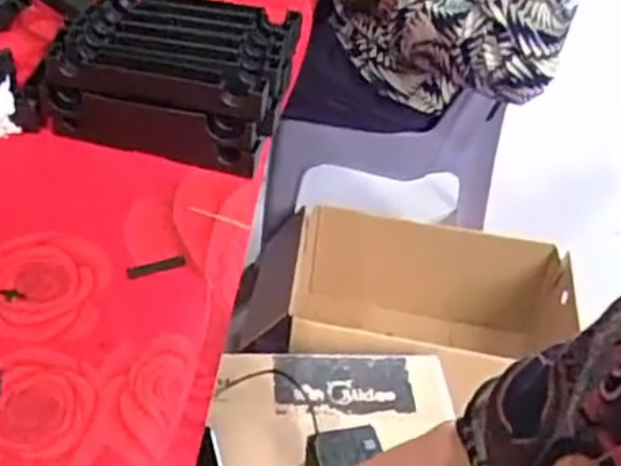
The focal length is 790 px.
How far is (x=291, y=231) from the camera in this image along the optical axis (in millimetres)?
1243

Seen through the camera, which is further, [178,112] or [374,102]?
[374,102]

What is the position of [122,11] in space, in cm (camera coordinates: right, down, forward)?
(-18.4, -21.8, 74.8)

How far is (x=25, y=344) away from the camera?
1.760ft

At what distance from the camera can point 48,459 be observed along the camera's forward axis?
0.474 meters

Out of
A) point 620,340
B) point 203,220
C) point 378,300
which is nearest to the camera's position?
point 620,340

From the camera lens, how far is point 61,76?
0.679 metres

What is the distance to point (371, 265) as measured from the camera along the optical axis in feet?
4.107

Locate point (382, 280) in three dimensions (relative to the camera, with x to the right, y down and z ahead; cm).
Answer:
(11.1, 7.4, 127.4)

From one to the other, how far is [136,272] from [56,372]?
0.107 metres

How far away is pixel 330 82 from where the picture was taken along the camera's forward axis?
3.516ft

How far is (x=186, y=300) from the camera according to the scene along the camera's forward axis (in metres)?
0.589

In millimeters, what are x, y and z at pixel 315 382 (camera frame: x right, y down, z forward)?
(5, 173, 939)

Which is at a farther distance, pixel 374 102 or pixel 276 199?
pixel 276 199

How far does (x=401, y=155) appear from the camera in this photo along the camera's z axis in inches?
44.06

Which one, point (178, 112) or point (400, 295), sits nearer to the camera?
point (178, 112)

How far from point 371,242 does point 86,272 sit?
673mm

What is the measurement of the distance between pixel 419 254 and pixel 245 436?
0.471m

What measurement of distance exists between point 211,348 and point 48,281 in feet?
0.536

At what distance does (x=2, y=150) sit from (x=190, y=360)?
30.2cm

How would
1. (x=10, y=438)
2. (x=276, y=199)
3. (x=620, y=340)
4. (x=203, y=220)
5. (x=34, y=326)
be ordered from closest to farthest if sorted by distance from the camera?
(x=620, y=340) → (x=10, y=438) → (x=34, y=326) → (x=203, y=220) → (x=276, y=199)

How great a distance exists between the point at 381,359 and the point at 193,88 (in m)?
0.455

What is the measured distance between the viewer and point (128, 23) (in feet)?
2.375
